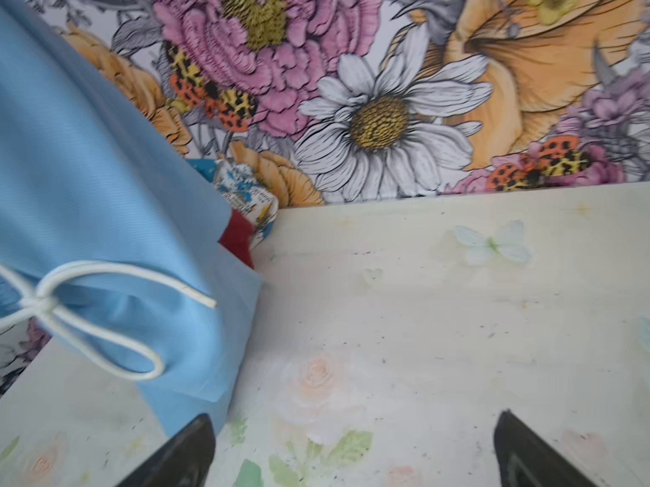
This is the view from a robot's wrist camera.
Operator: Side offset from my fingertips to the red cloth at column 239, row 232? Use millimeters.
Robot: left by 182
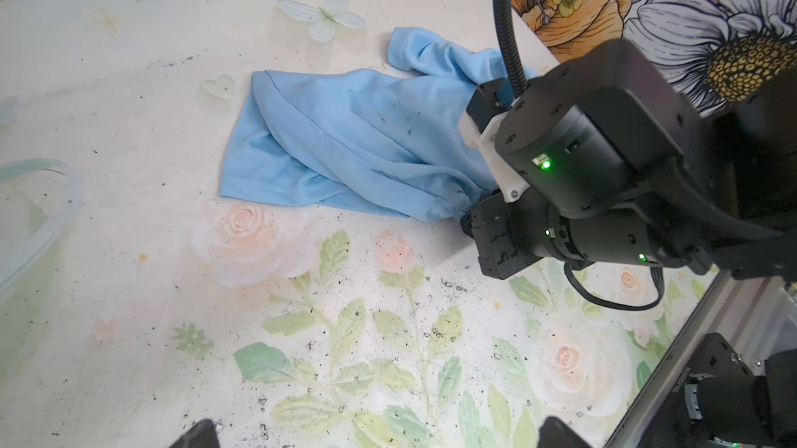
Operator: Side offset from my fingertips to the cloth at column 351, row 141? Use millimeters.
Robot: left by 29
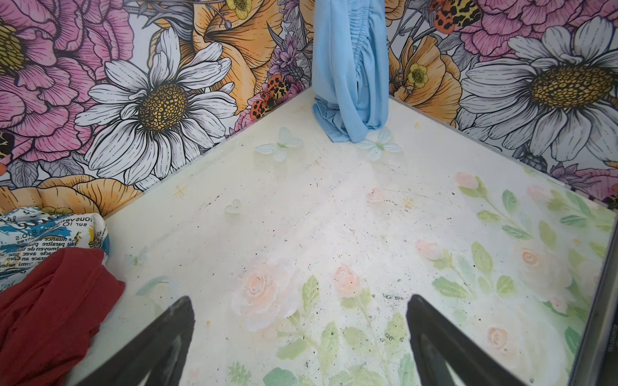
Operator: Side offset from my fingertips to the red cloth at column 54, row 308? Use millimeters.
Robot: left by 312
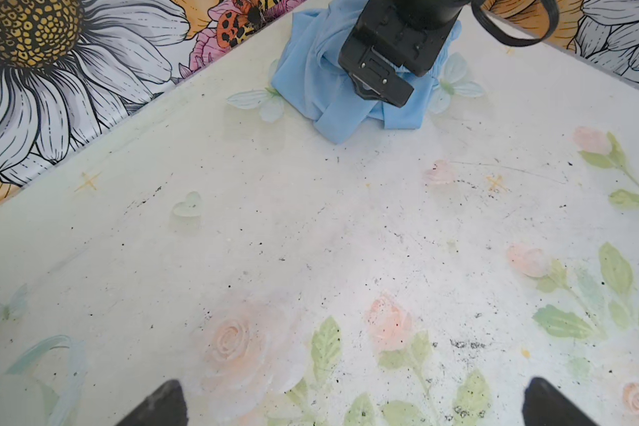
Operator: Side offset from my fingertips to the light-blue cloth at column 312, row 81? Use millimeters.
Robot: left by 53
